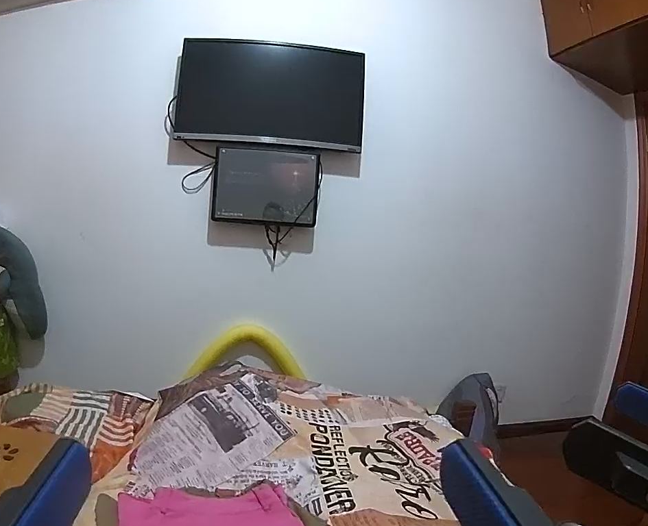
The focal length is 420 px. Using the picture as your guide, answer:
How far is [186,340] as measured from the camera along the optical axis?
1623 mm

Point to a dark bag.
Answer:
(474, 406)

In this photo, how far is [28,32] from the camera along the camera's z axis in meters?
1.370

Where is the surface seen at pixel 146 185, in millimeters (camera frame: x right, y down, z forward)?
(-691, -327, 1550)

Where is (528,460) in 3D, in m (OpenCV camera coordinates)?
(1.053, 0.923, 1.747)

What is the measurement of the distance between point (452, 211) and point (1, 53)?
86.80 inches

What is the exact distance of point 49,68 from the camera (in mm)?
1415

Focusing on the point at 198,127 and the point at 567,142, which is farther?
the point at 567,142

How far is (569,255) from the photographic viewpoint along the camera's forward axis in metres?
1.982

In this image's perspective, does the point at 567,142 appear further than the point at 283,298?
Yes

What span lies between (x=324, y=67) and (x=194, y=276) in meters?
0.998

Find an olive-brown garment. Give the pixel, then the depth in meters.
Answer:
(107, 516), 0.460 meters

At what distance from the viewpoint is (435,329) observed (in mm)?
1844

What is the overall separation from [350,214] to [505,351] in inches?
40.82

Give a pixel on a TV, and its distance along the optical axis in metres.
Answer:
(271, 94), 1.542 metres

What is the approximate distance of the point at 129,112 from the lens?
1.511 meters

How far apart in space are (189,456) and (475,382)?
1.434m

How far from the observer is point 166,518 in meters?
0.480

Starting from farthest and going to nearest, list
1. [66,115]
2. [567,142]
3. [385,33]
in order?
[567,142] > [385,33] > [66,115]

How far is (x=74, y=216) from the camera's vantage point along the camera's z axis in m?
1.493
